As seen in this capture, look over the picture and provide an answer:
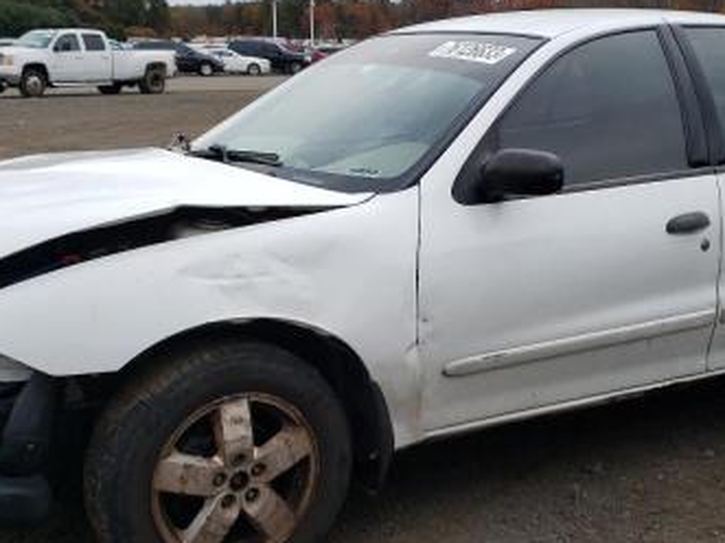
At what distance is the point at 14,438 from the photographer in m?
2.96

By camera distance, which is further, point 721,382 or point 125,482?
point 721,382

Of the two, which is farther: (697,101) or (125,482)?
(697,101)

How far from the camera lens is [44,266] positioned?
3121 mm

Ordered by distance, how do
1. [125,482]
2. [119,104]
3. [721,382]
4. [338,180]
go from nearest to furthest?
[125,482] → [338,180] → [721,382] → [119,104]

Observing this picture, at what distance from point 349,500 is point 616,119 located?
1627 millimetres

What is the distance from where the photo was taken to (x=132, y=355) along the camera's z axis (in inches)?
118

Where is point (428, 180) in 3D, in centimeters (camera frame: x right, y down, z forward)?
(20, -28, 350)

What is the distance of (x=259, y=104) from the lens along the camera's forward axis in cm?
464

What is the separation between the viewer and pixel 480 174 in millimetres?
3489

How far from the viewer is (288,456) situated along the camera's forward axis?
128 inches

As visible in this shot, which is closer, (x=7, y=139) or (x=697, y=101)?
(x=697, y=101)

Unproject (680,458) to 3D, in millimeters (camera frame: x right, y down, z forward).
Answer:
(1220, 719, 4319)

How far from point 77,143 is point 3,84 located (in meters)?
13.7

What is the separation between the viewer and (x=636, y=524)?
3762 millimetres

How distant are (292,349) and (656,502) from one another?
57.7 inches

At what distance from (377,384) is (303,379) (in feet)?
0.86

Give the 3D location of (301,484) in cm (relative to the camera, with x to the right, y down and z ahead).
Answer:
(-18, 63, 333)

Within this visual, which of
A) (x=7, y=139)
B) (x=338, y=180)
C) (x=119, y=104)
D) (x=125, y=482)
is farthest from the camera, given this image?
(x=119, y=104)

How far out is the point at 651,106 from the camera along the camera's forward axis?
402cm

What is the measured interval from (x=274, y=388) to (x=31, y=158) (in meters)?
1.74

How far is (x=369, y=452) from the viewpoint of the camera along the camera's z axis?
3506 millimetres

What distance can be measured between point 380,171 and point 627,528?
143cm
